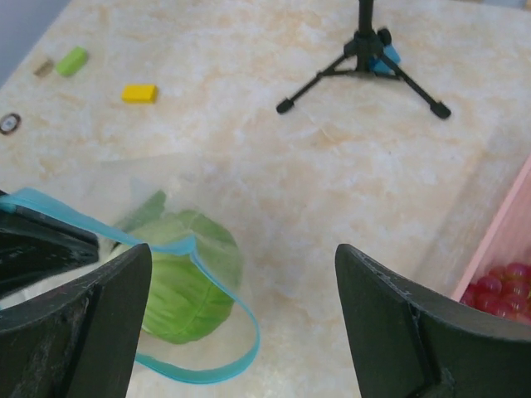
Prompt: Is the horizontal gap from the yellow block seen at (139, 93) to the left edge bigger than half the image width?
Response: no

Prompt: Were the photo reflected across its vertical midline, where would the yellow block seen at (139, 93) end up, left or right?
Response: right

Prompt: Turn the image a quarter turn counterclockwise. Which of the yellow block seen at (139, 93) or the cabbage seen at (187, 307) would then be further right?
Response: the cabbage

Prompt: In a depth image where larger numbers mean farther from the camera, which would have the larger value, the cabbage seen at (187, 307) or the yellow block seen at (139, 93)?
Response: the yellow block

